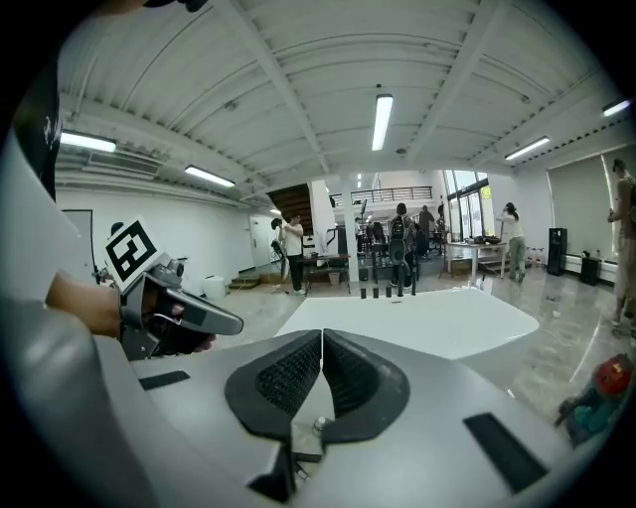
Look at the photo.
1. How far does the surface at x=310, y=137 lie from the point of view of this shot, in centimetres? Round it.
210 centimetres
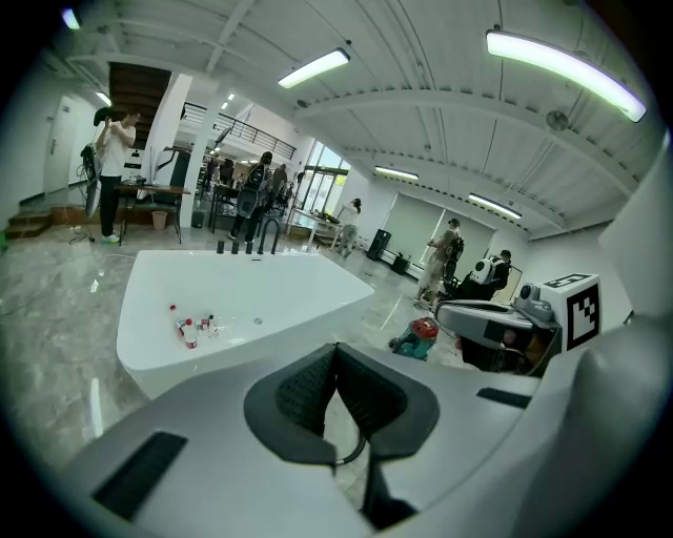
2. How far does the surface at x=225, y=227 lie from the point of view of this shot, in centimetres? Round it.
282 centimetres
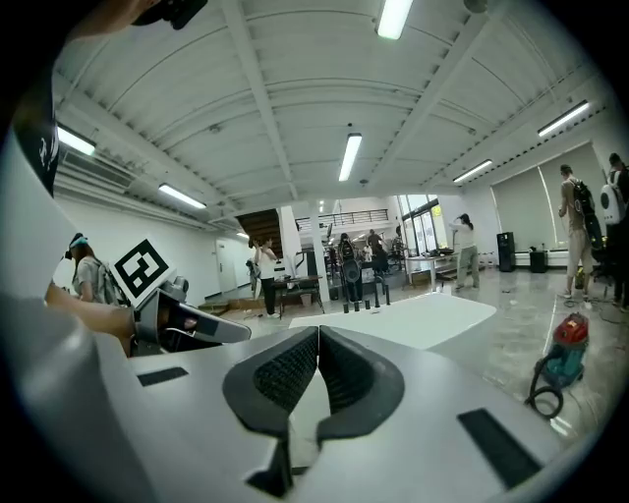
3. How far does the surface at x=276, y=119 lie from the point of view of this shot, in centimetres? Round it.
154 centimetres
